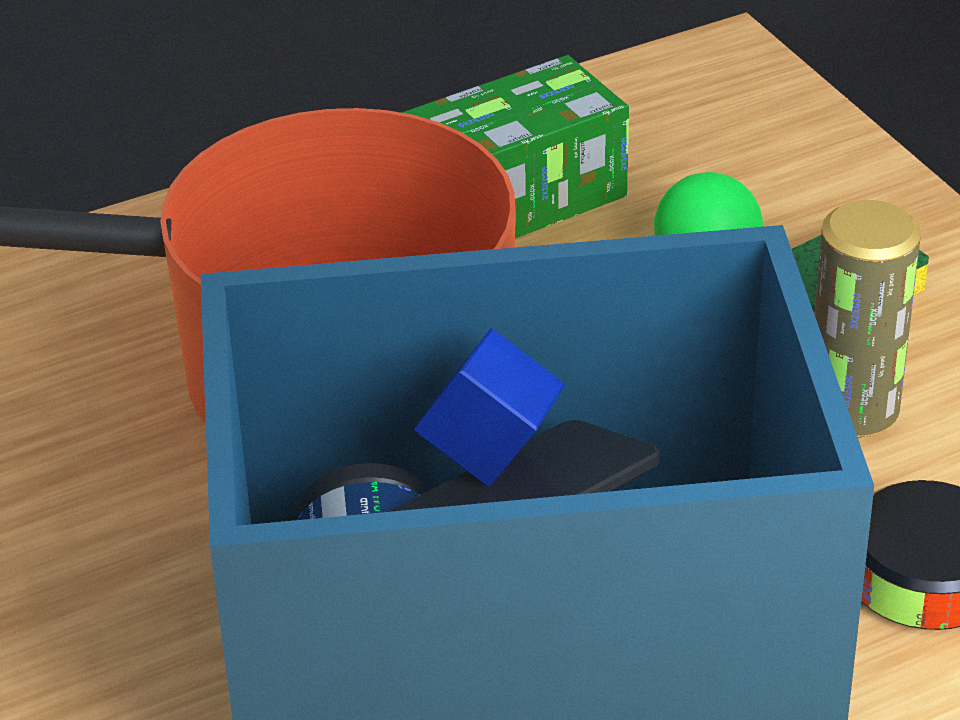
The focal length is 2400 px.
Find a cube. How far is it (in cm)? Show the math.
Location: (490, 408)
Opposite edges: (452, 458), (529, 357)
Size in pixels = √((529 − 452)² + (458 − 357)²) = 127 px
Physical size ≈ 6.5 cm
Depth = focal length × physical size / size in pixels = 2400 × 6.5 / 127 = 122.8 cm
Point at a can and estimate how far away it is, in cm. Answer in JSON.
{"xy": [868, 306], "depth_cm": 130.1}
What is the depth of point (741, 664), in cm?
115.2
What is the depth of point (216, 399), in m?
1.14
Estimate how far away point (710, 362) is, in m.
1.28
